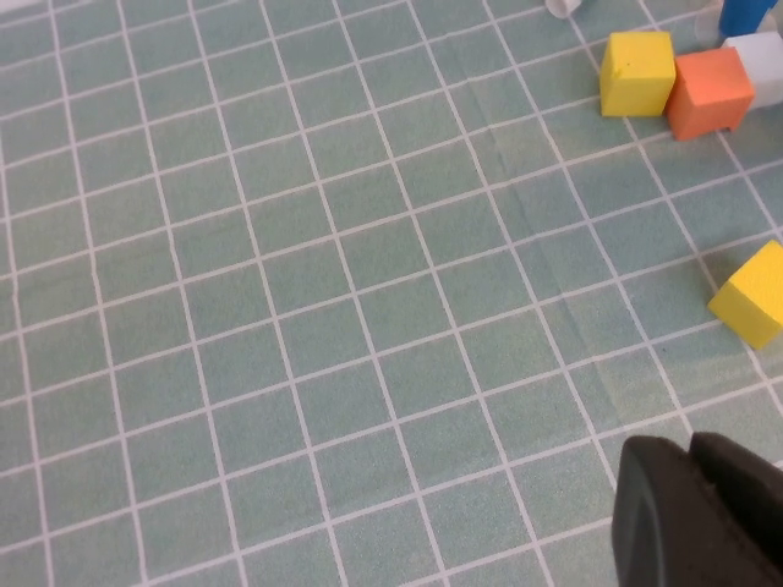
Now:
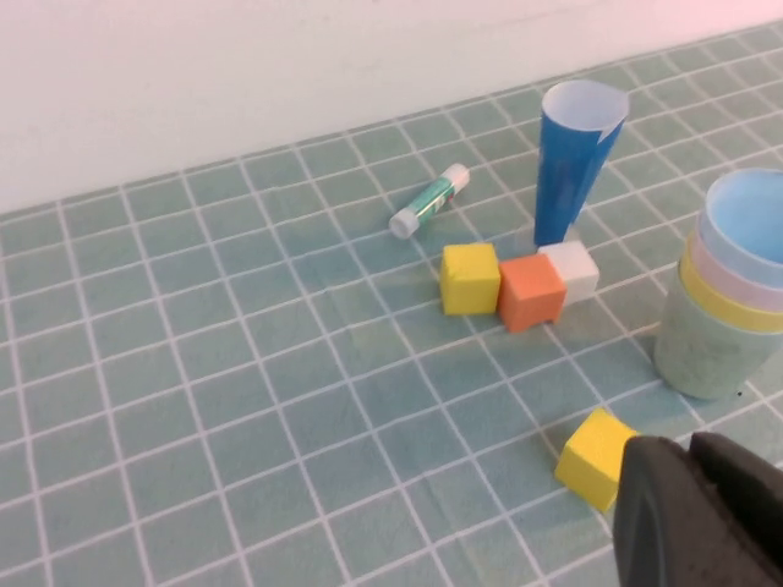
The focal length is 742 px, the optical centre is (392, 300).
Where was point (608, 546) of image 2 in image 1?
[756, 385]
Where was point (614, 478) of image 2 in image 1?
[779, 320]
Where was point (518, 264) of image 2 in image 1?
[698, 60]
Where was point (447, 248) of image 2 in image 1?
[614, 37]
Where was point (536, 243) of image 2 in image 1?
[722, 32]
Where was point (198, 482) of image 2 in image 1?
[333, 284]
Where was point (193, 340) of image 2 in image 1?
[325, 133]
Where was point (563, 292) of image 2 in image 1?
[749, 98]
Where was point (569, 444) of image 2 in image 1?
[732, 280]
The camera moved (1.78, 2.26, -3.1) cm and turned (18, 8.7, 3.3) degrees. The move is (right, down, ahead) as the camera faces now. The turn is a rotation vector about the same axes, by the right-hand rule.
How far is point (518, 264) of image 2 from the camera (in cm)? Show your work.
Same point in image 1: (698, 60)
Lens distortion: small
Without the rotation = (698, 60) rotated by (-18, -8.7, -3.3) degrees = (554, 294)
Disparity in x = 554 - 518 = 36 px
Pixels from centre = 554 - 392 = 162 px
Depth = (focal length × move right - pixels from centre × move ahead) / disparity = (742 × 1.78 - 162 × (-3.1)) / 36 = (1320.76 - (-502.2)) / 36 = 1822.96 / 36 = 50.6 cm
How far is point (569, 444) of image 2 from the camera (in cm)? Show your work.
Same point in image 1: (732, 280)
Lens distortion: small
Without the rotation = (732, 280) rotated by (-18, -8.7, -3.3) degrees = (618, 497)
Disparity in y = 497 - 444 = 53 px
Pixels from centre = 497 - 300 = 197 px
Depth = (focal length × move down - pixels from centre × move ahead) / disparity = (742 × 2.26 - 197 × (-3.1)) / 53 = (1676.92 - (-610.7)) / 53 = 2287.62 / 53 = 43.2 cm
